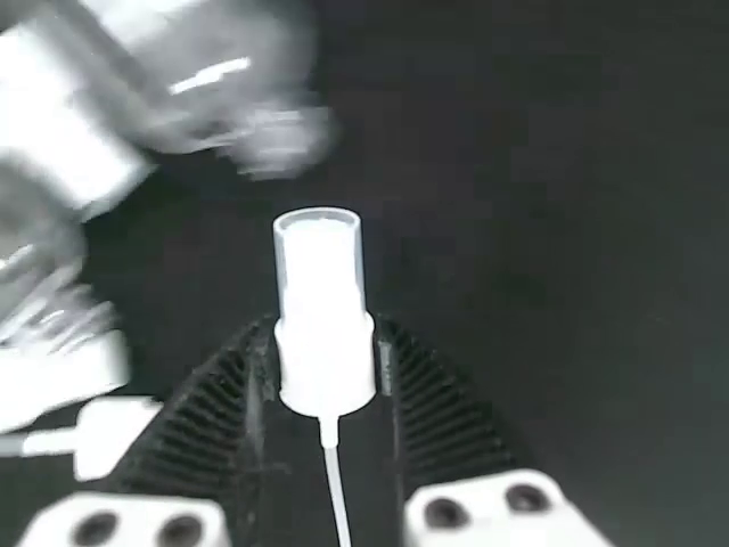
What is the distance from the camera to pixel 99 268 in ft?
0.49

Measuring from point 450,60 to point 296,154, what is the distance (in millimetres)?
57

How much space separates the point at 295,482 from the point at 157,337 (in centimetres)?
7.5

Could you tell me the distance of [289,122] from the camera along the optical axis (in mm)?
122

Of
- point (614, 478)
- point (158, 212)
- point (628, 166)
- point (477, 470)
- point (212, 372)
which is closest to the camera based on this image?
point (477, 470)

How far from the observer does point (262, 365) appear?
0.402 ft

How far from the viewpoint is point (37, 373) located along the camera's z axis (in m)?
0.15

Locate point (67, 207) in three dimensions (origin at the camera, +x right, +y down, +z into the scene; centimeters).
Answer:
(-7.2, -1.5, 12.9)

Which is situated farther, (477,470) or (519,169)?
(519,169)

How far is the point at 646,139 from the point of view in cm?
17.1

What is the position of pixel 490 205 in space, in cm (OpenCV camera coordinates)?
(4.3, -2.0, 16.7)

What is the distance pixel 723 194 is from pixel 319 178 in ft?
0.48

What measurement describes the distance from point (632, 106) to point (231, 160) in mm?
127

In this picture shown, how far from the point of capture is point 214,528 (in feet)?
0.25

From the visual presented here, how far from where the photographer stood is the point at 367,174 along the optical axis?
0.510 feet

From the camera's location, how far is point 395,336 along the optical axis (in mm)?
137

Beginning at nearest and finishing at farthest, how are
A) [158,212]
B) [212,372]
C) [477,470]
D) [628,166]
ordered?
[477,470] < [212,372] < [158,212] < [628,166]

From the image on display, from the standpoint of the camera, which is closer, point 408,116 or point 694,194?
point 408,116

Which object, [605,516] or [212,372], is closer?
[212,372]

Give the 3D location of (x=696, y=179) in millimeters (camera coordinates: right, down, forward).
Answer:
(119, -31, 181)

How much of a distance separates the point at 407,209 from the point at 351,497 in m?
0.11

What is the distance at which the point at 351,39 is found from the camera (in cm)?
14.1

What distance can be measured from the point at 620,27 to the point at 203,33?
0.406ft
